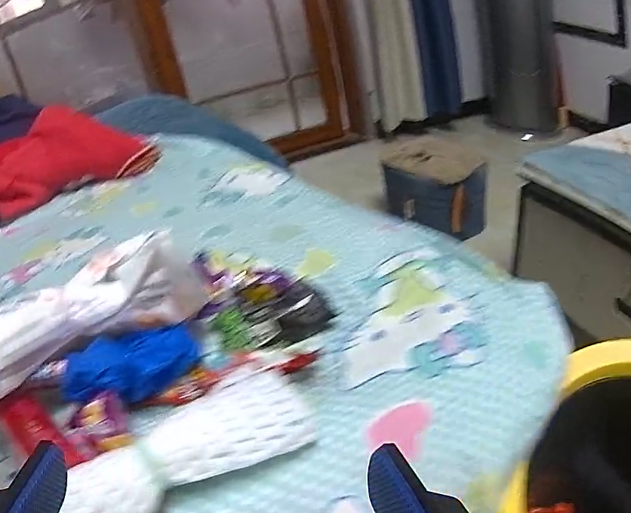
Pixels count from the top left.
The depth of the bed near 410,326 is 26.9 centimetres.
From the camera's viewpoint, the farther of the point at 41,329 and the point at 558,143 is the point at 558,143.
The point at 177,115 is at a depth of 121.2 centimetres.
From where the picture was taken, the point at 388,474 is about 9.7 centimetres away.
Of the point at 180,174 and the point at 202,492, the more remote from the camera is the point at 180,174.
The point at 555,480 has a depth from the camera of 36.1 centimetres.
distance from the point at 388,474 to the bed near 410,326 is roughly 17.6 centimetres
